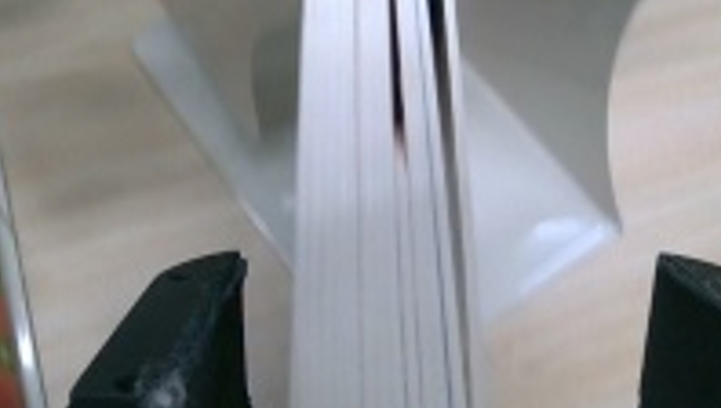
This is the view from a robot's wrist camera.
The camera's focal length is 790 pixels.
camera-to-point at 551,326 distance: 21 centimetres
the point at 183,282 vs the point at 690,191 farther: the point at 690,191
distance camera to the point at 544,205: 23 centimetres
